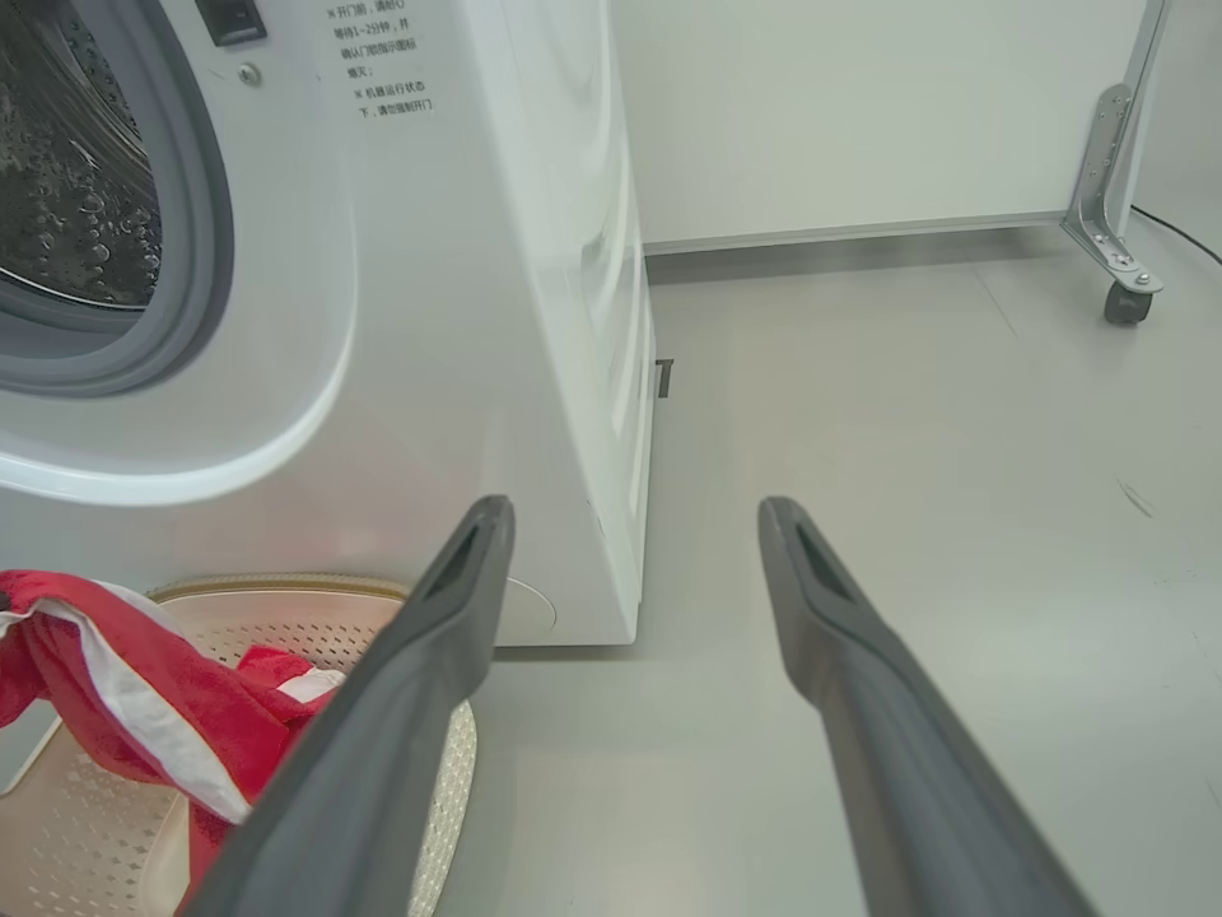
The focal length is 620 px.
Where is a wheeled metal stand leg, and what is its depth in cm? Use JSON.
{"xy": [1088, 224], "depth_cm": 76.2}
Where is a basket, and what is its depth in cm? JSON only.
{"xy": [59, 848], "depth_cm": 37.9}
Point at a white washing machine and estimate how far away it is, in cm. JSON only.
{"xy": [223, 307], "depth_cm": 31.1}
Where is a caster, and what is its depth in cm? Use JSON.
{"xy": [1128, 303], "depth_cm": 68.6}
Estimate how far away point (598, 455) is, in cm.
39.9
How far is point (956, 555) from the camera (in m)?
0.53
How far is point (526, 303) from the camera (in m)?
0.28
